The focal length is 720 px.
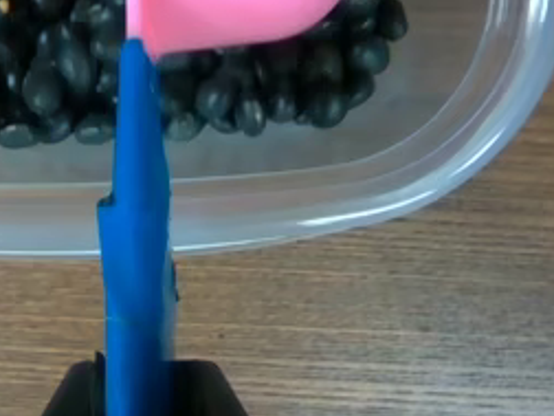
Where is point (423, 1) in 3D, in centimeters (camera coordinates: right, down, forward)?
(3.8, -5.5, 19.3)

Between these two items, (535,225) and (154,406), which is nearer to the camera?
(154,406)

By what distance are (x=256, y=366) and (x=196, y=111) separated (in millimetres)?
86

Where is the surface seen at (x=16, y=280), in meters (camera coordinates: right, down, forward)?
(-0.071, 0.020, 0.188)

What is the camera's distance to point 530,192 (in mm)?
211

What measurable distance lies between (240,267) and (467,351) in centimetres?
6.9

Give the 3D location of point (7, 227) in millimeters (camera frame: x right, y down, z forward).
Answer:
(-45, 4, 116)

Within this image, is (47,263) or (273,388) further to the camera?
(273,388)

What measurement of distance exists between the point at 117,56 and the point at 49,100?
17 mm

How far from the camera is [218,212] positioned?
0.12 metres

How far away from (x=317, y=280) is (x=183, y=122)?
73mm

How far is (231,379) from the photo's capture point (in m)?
0.21

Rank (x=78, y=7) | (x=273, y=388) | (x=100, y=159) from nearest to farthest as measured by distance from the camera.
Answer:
(x=78, y=7) → (x=100, y=159) → (x=273, y=388)

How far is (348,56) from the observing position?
15.4cm

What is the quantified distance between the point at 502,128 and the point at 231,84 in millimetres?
54

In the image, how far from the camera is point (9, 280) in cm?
18.8

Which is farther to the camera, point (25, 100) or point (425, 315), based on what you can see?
point (425, 315)

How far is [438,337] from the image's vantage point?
216 mm

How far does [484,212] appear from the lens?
210 millimetres

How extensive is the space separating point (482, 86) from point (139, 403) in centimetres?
8.4

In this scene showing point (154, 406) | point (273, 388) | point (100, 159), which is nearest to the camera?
point (154, 406)

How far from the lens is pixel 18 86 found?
0.14 metres

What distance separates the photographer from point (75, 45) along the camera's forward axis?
0.14 m
